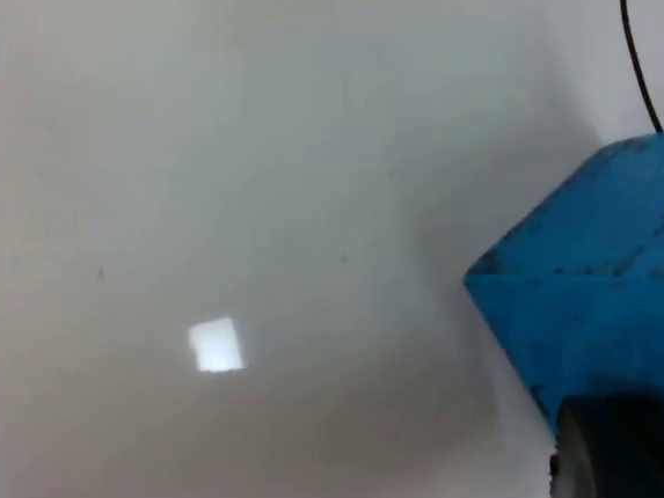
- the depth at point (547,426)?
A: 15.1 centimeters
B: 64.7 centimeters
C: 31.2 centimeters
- A: 15.1 centimeters
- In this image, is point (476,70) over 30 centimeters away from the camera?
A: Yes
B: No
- B: No
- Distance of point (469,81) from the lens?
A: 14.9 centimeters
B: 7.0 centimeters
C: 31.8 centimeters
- A: 14.9 centimeters
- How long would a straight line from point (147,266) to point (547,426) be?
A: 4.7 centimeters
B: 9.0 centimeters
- B: 9.0 centimeters
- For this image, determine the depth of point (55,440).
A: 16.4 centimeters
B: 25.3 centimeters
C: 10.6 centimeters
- C: 10.6 centimeters
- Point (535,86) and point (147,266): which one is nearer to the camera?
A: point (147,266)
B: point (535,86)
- A: point (147,266)
